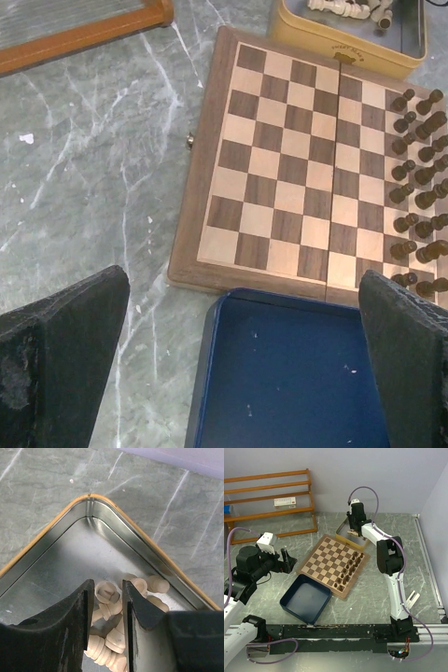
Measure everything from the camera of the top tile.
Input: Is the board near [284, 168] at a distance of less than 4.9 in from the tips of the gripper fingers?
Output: No
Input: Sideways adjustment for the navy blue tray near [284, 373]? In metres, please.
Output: Right by 0.029 m
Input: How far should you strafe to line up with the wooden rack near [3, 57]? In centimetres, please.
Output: Left by 23.5 cm
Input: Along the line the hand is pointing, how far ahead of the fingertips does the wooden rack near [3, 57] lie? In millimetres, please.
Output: 275 mm
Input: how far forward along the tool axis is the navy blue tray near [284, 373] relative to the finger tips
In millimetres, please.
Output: 46 mm
